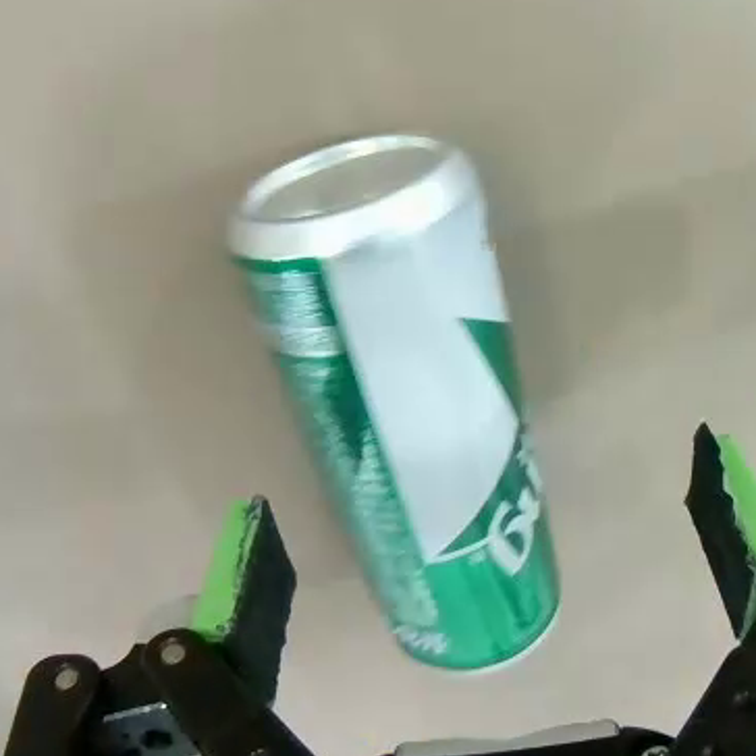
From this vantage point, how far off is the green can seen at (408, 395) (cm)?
14.1cm.

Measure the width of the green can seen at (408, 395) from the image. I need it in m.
0.045m.

